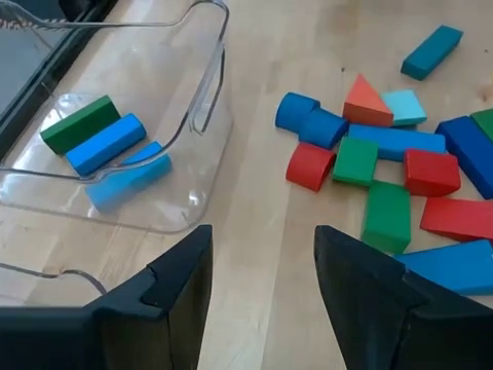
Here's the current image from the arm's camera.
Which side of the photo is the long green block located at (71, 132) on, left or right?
left
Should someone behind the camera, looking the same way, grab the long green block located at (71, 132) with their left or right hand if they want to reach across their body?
right
